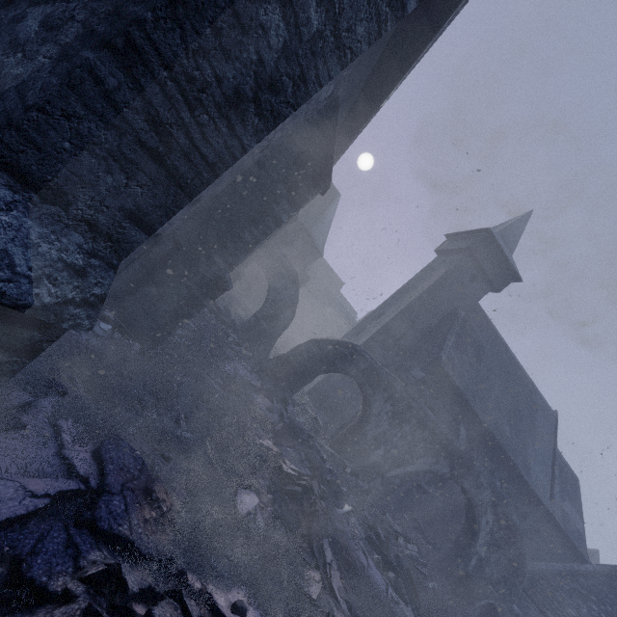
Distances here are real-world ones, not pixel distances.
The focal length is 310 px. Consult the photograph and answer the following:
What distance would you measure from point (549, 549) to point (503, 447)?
9744 millimetres

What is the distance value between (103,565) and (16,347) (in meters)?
1.92

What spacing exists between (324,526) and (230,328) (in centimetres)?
808

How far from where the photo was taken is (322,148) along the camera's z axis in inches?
239

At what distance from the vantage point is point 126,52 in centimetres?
107

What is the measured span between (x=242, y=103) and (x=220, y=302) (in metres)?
14.4

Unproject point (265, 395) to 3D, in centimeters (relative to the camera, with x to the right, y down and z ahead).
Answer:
(-143, 290, 1027)

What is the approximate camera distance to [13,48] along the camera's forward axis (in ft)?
4.27

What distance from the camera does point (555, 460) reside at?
71.4 ft

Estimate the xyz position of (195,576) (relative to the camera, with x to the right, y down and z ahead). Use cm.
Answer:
(-119, 280, 323)

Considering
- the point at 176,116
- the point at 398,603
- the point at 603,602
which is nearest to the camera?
the point at 176,116

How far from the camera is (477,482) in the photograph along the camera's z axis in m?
13.6

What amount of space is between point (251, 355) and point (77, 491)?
9.42 m

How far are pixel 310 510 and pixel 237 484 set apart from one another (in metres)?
1.57

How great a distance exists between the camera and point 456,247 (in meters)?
20.6

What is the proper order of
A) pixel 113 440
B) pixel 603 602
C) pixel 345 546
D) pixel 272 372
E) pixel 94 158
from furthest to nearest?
pixel 603 602, pixel 272 372, pixel 345 546, pixel 113 440, pixel 94 158

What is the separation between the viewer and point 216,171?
1.54m

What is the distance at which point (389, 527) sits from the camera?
11203 mm

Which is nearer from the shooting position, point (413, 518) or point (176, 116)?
point (176, 116)

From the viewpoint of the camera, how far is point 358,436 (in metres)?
12.8

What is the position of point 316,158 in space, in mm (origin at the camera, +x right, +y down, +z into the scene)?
(161, -2946, 6062)

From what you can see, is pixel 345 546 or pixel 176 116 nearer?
pixel 176 116

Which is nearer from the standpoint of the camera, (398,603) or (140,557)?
(140,557)
